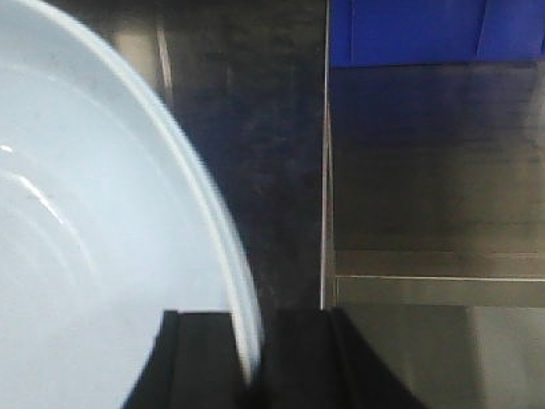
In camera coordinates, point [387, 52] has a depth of 102.2cm.
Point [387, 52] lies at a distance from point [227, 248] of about 96.2cm.
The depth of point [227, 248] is 11.0cm.
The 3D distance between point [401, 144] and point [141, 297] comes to 78.9cm.
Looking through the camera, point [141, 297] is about 16.1cm away.
